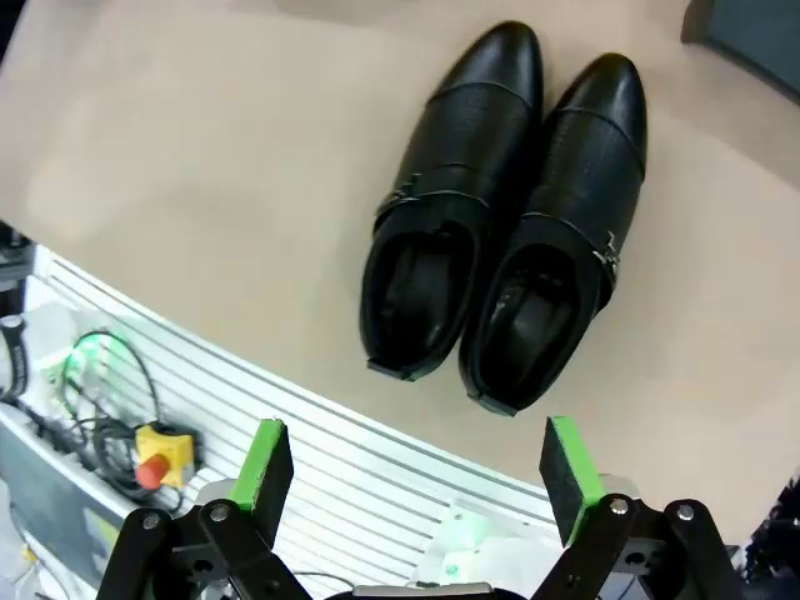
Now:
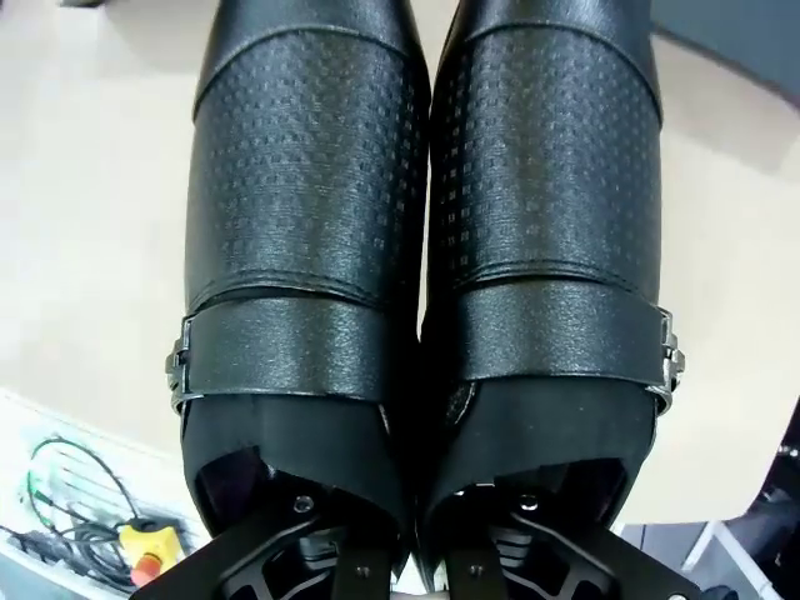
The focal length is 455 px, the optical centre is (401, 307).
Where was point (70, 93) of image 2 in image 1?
[205, 16]
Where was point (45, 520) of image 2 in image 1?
[70, 406]
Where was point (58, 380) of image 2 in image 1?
[128, 261]
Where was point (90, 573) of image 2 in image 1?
[97, 470]
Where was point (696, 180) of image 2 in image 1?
[743, 195]
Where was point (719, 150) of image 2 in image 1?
[768, 173]
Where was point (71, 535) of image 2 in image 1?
[91, 425]
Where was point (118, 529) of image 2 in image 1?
[136, 430]
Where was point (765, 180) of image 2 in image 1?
out of view
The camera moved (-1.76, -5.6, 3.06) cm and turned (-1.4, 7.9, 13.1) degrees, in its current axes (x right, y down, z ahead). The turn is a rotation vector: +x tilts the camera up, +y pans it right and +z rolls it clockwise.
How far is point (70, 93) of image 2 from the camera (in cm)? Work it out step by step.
Match in image 1: (205, 16)
Lens distortion: too large to triangulate
Depth by eye ≈ 28.5 cm
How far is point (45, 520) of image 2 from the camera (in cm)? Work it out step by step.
Match in image 1: (70, 406)
Lens distortion: too large to triangulate
Depth by eye ≈ 50.8 cm
